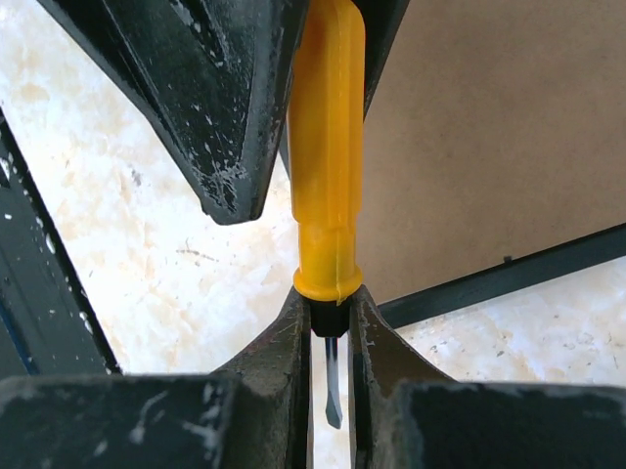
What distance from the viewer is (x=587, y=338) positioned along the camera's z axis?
0.806 ft

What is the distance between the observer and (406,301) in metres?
0.258

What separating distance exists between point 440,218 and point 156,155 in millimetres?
198

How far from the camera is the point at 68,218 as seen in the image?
32.4cm

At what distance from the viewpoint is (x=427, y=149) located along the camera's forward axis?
249 millimetres

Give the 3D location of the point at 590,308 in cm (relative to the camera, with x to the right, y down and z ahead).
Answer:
(17.0, 4.5, 24.4)

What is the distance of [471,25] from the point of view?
23.7 centimetres

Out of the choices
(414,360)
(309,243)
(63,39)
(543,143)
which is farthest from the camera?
(63,39)

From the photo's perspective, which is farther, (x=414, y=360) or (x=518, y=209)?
(x=518, y=209)

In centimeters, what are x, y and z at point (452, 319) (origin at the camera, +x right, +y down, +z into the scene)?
(9.0, 5.4, 26.4)

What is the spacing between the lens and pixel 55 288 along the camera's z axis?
330 millimetres

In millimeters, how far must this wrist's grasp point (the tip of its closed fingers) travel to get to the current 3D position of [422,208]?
125

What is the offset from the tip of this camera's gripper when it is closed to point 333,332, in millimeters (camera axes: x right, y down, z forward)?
(-2, 6, -33)

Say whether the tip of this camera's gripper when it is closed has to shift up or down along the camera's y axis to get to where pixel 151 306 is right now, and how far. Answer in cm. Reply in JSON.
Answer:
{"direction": "down", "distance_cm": 3.1}

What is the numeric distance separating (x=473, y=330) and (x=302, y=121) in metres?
0.214

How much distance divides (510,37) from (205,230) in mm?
226

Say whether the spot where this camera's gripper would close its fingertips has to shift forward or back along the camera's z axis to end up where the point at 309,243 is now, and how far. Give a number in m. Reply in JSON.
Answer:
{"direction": "back", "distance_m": 0.038}

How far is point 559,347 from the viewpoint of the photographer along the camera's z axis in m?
0.250

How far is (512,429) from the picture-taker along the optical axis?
0.030m

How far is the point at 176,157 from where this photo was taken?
0.093 m

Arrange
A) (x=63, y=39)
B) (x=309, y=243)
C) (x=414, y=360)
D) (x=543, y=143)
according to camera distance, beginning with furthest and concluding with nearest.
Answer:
1. (x=63, y=39)
2. (x=543, y=143)
3. (x=309, y=243)
4. (x=414, y=360)

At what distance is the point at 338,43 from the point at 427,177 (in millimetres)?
174

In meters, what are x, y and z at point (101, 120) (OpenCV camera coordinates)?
(-0.149, -0.080, 0.310)

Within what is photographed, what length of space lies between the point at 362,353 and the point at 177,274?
0.801ft

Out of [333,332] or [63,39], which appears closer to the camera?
[333,332]

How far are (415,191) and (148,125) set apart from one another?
189mm

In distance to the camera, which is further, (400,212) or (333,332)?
(400,212)
